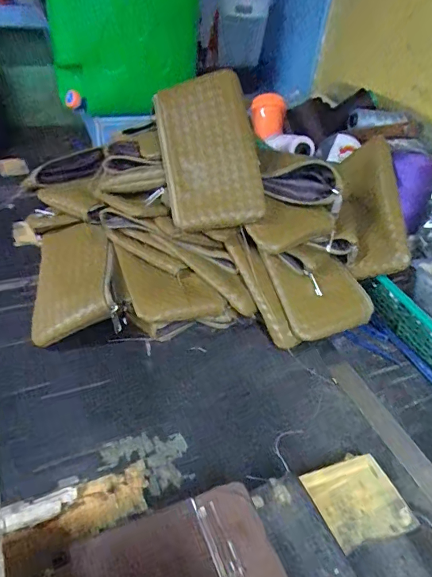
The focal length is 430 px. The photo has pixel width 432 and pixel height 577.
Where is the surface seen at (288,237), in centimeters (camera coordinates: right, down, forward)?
(8.8, -6.2, 52.1)

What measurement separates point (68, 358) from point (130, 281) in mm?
119

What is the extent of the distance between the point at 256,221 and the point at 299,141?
1.088 feet

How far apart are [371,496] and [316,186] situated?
35.8 cm

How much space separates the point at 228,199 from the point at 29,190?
1.337ft

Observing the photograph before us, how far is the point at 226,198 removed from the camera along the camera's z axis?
0.52m

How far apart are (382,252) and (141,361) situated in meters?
0.34

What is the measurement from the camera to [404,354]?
0.56 m

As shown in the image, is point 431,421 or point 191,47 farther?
point 191,47

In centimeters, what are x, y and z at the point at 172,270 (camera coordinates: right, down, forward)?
(-5.6, -2.3, 55.4)

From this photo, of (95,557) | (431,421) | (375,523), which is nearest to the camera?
(95,557)

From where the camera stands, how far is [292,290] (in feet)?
1.77

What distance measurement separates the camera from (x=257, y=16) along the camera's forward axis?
1154 millimetres

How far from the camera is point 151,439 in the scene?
44.3 cm

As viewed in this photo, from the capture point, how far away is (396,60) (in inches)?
40.85

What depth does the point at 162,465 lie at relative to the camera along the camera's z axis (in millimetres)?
425

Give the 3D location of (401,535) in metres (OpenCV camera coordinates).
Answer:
(0.162, 0.215, 0.376)

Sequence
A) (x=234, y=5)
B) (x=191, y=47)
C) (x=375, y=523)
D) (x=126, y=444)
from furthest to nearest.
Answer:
(x=191, y=47)
(x=234, y=5)
(x=126, y=444)
(x=375, y=523)

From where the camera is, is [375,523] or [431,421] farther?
[431,421]

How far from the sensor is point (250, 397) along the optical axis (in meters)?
0.49

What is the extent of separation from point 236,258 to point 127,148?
22.9cm

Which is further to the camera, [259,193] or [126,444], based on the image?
[259,193]

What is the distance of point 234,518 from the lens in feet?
1.06
